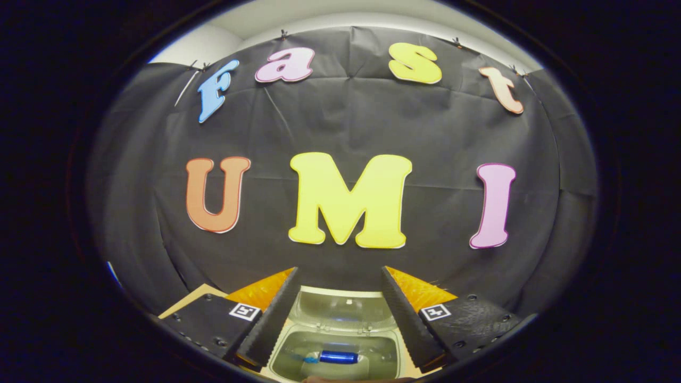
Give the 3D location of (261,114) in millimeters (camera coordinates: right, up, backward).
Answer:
(-268, 308, -450)

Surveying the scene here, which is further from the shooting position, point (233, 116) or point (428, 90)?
point (233, 116)

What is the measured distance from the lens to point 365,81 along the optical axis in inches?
15.91

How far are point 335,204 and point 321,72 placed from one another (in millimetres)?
494

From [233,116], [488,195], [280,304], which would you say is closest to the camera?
[280,304]

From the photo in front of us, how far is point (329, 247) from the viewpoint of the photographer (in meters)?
0.482

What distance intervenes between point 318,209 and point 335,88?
1.383ft

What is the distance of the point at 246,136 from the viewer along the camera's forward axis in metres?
0.461

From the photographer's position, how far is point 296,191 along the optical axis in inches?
18.66

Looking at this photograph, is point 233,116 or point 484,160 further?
point 233,116

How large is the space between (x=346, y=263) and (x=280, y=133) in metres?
0.491

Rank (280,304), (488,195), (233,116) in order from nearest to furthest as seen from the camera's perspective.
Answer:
1. (280,304)
2. (488,195)
3. (233,116)

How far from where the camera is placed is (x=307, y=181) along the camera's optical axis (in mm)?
467

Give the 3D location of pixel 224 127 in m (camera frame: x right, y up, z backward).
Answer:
(-0.426, 0.283, -0.450)

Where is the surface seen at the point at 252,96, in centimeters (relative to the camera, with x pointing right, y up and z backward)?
(-31.9, 40.6, -43.4)

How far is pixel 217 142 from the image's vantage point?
0.455 metres

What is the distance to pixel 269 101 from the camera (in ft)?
1.445

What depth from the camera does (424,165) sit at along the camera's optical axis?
423 mm

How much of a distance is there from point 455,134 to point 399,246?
0.411 metres

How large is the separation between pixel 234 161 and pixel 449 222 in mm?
697

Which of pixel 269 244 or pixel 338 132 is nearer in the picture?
pixel 338 132

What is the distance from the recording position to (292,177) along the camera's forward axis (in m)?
0.472

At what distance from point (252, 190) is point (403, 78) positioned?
0.620 m
